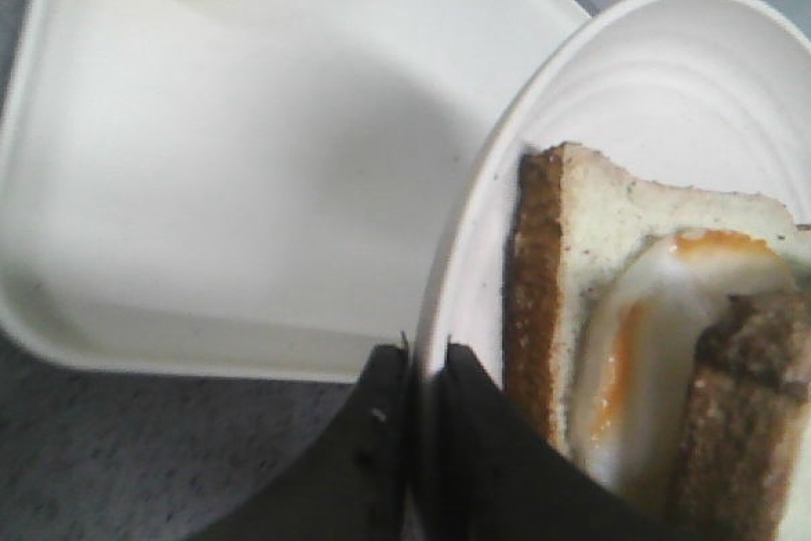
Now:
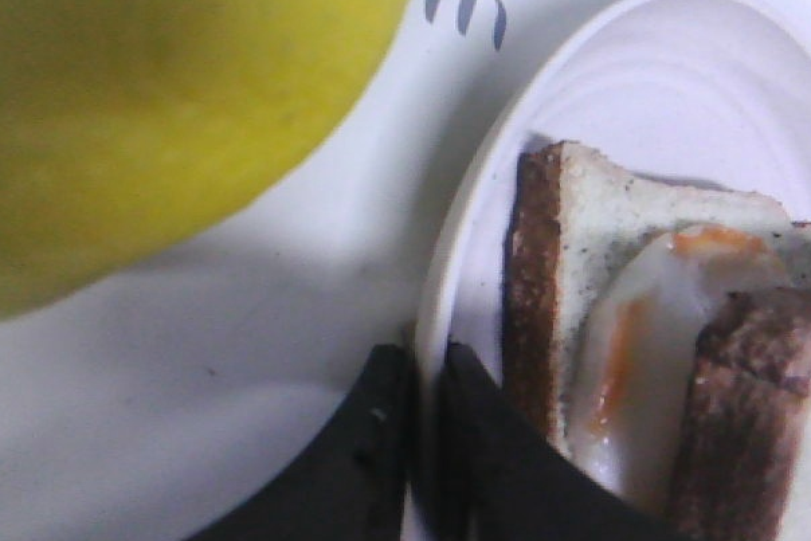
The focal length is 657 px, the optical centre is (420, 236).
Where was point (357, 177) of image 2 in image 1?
[293, 23]
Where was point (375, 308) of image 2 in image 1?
[300, 85]
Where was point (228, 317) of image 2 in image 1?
[233, 57]
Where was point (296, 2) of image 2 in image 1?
out of view
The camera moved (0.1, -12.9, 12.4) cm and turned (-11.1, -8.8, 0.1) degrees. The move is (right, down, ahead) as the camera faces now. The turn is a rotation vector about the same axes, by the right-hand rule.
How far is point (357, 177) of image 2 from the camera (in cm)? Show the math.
In image 1: (293, 23)
Lens distortion: small
Without the rotation = (293, 23) rotated by (11.1, 8.8, -0.1) degrees = (389, -123)
Disparity in y = -123 - 177 = -300 px
Pixels from centre = -123 - 236 = -359 px
Depth = (focal length * move down - pixels from centre * move ahead) / disparity = (657 * (-12.9) - (-359) * 12.4) / (-300) = (-8475.3 - (-4451.6)) / (-300) = -4023.7 / (-300) = 13.4 cm
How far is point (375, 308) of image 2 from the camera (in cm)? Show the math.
In image 1: (300, 85)
Lens distortion: small
Without the rotation = (300, 85) rotated by (11.1, 8.8, -0.1) degrees = (398, -53)
Disparity in y = -53 - 308 = -361 px
Pixels from centre = -53 - 236 = -289 px
Depth = (focal length * move down - pixels from centre * move ahead) / disparity = (657 * (-12.9) - (-289) * 12.4) / (-361) = (-8475.3 - (-3583.6)) / (-361) = -4891.7 / (-361) = 13.6 cm
